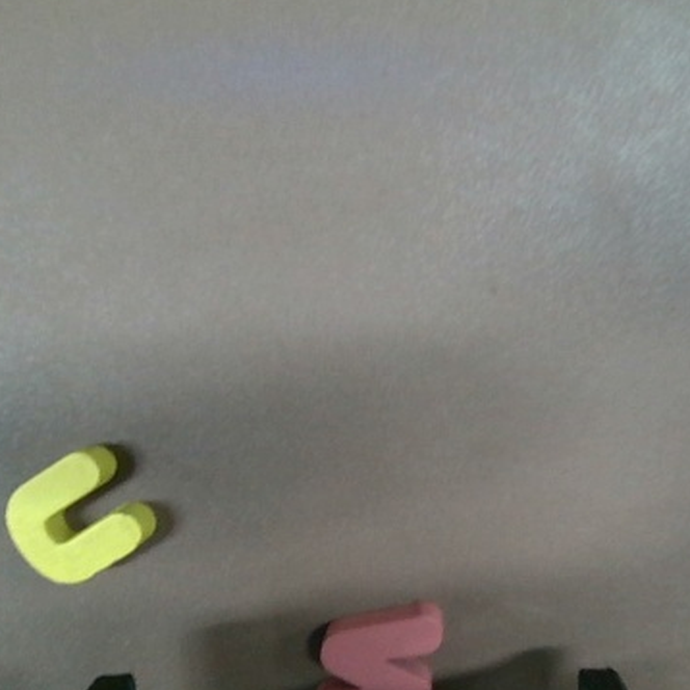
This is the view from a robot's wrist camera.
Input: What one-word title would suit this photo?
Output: Letters
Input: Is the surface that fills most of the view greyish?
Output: Yes, most of the view is a plain greyish surface.
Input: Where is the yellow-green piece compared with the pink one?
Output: The yellow-green piece is to the left of the pink one and a bit higher up in the photo.
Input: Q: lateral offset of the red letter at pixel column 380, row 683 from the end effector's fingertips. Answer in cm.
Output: Right: 0.5 cm.
